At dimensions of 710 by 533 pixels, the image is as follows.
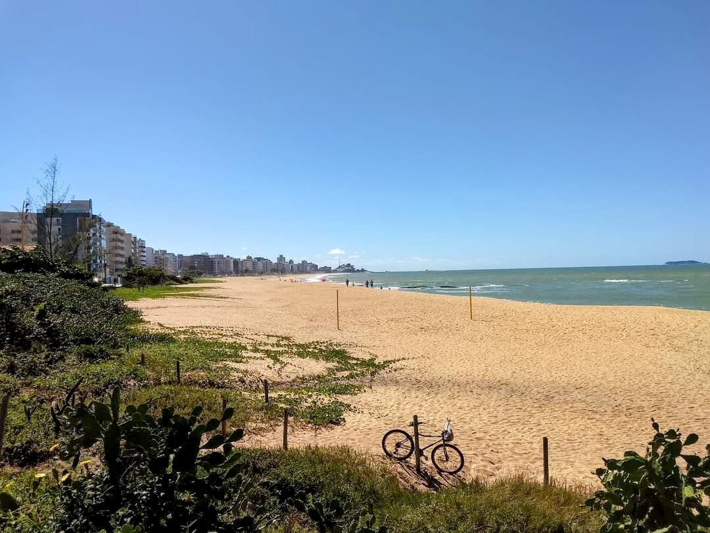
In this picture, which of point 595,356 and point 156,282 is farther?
point 156,282

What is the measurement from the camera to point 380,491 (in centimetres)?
615

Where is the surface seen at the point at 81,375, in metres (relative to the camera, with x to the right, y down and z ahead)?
(-6.60, 2.62, 9.98)

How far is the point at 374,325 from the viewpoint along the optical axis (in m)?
27.9

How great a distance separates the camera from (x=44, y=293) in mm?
16344

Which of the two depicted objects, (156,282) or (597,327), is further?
(156,282)

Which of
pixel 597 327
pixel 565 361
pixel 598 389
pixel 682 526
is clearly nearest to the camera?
pixel 682 526

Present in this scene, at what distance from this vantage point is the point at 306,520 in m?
5.17

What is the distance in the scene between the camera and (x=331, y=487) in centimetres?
595

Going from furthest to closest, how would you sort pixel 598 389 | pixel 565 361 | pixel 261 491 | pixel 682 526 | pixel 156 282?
1. pixel 156 282
2. pixel 565 361
3. pixel 598 389
4. pixel 261 491
5. pixel 682 526

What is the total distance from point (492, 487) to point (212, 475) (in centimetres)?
585

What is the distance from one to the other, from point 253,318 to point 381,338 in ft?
34.6

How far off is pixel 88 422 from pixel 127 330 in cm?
1789

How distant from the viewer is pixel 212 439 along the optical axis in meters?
1.82

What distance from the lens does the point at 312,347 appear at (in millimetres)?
19328

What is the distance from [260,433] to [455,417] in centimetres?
530

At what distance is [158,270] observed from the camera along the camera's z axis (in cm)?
6331

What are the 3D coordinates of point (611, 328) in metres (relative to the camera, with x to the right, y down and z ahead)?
(15.35, 3.72, 24.83)

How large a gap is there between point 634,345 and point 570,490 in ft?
58.4

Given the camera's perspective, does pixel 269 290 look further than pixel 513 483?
Yes

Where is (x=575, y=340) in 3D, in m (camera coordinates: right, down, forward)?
(11.81, 3.96, 22.17)

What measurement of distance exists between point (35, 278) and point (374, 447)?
709 inches

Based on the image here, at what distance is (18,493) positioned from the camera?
4.23 meters
